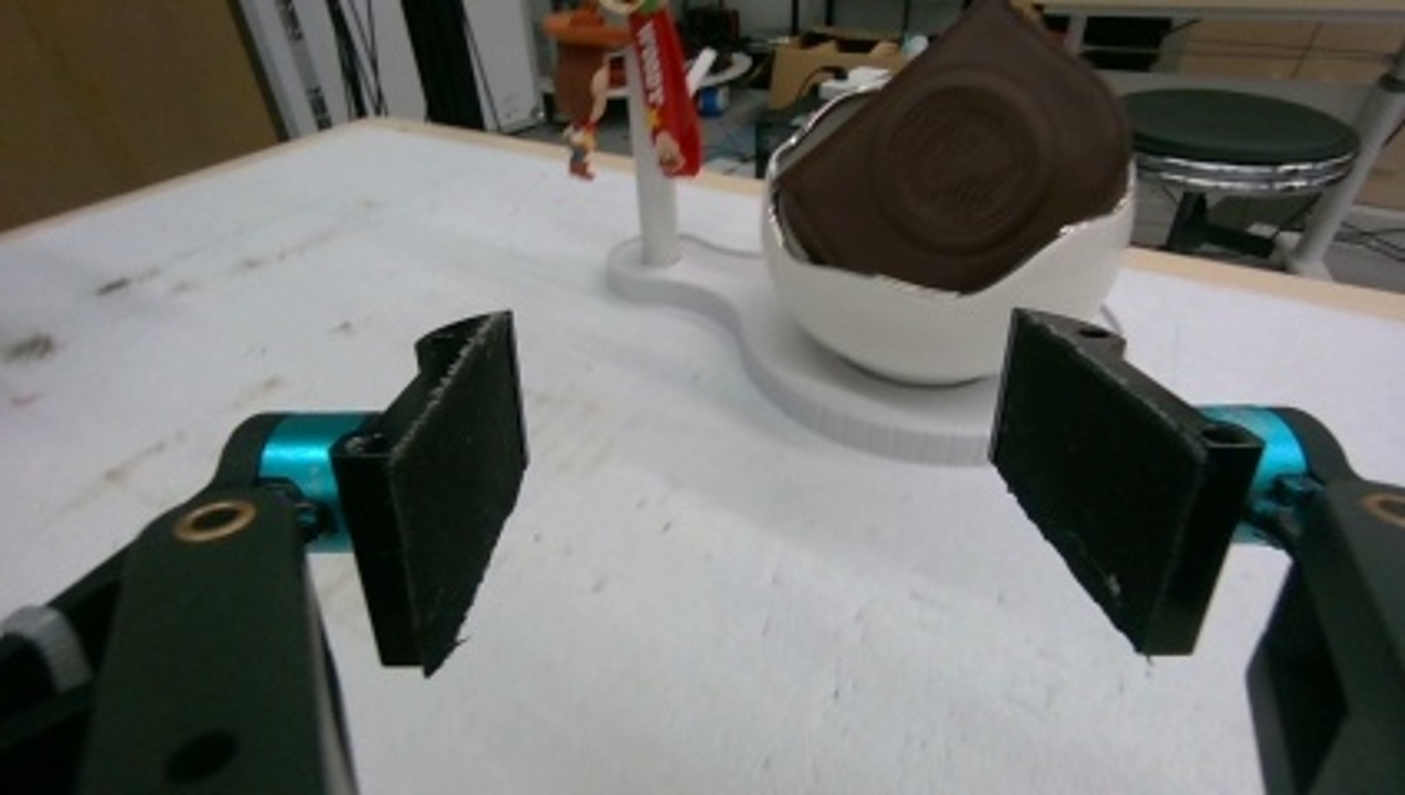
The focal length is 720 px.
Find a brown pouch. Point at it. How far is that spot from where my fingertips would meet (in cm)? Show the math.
Where the fingertips would meet: at (758, 438), depth ≈ 11.2 cm
Brown pouch: at (979, 157), depth ≈ 24.1 cm
Forward = object depth - fingertip depth = 24.1 - 11.2 = 12.9 cm
Right of the fingertips ≈ 8.4 cm
Down from the fingertips ≈ -8.7 cm
Distance = √(forward² + right² + down²) = √(12.9² + 8.4² + (-8.7)²) = 17.7 cm
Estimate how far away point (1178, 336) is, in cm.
33.2
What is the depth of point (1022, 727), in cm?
18.7
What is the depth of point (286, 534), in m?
0.07
